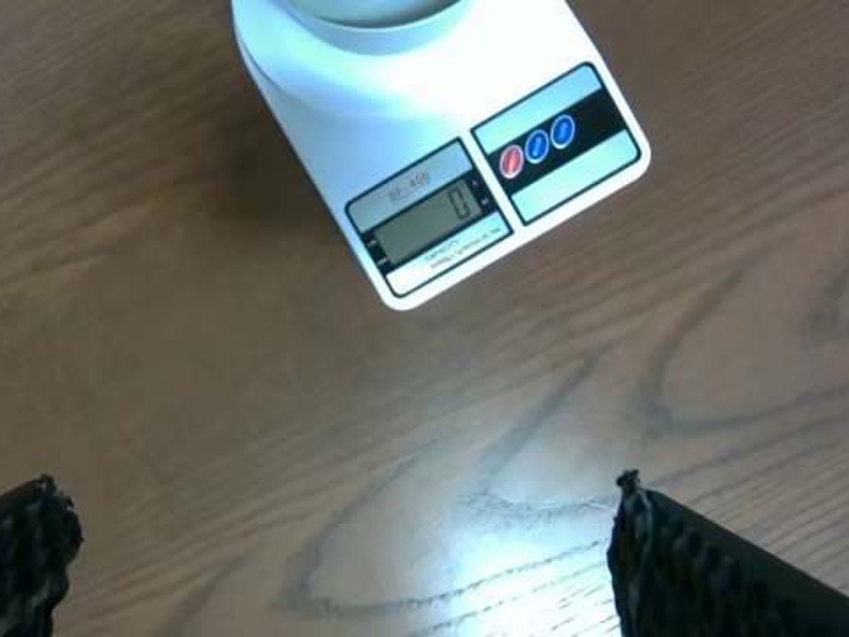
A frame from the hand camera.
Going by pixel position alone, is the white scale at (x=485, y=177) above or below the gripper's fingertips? above
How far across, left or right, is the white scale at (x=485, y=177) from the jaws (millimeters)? right: 68 mm
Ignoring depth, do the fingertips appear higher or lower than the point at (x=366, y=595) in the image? higher
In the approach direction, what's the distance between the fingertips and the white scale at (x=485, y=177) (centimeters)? around 21.4 cm
